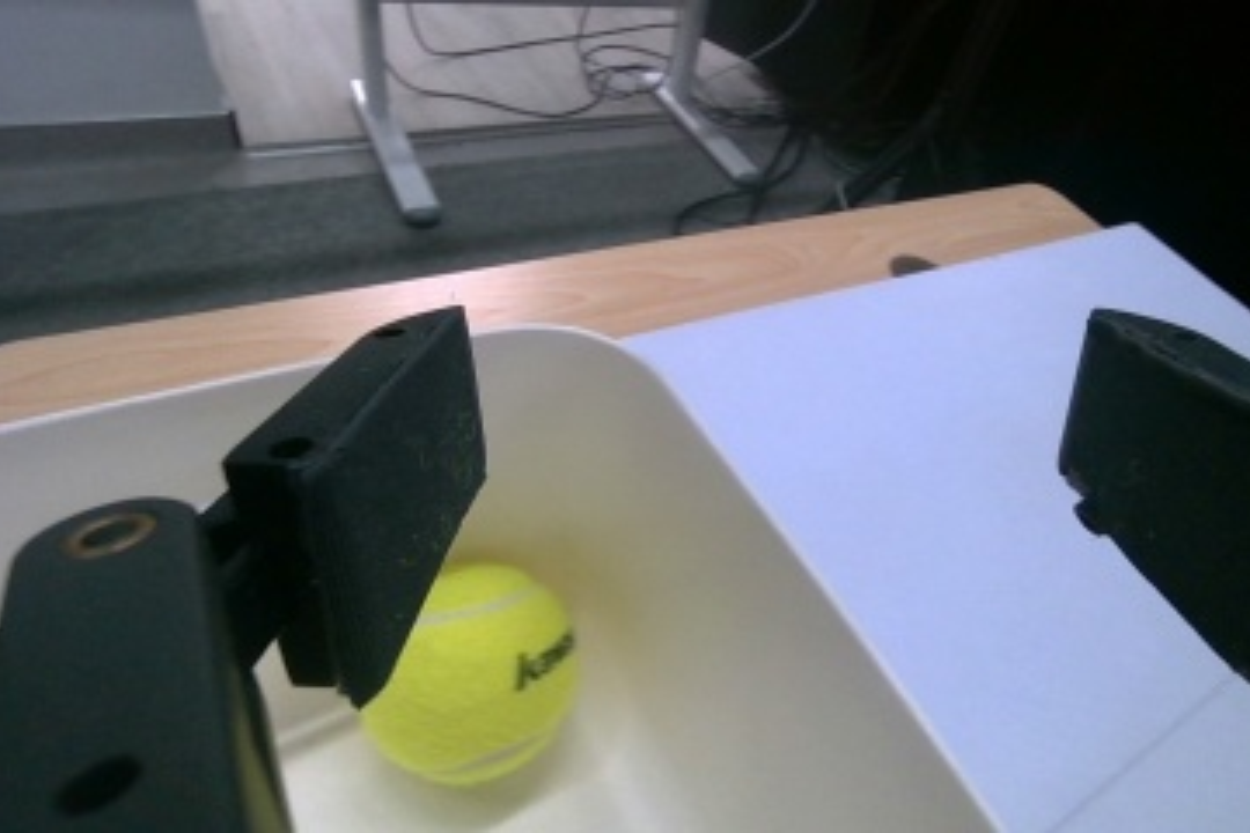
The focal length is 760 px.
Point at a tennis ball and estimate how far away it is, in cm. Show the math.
Position in the image: (473, 702)
Edge pixels: (427, 777), (537, 584)
Size in pixels = sqrt((537 - 427)**2 + (777 - 584)**2) = 222 px
True size ~ 6.3 cm
Distance from the camera = focal length * true size / size in pixels = 760 * 6.3 / 222 = 21.6 cm
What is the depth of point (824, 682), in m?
0.17
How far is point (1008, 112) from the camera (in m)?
1.54
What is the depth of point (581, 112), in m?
1.96
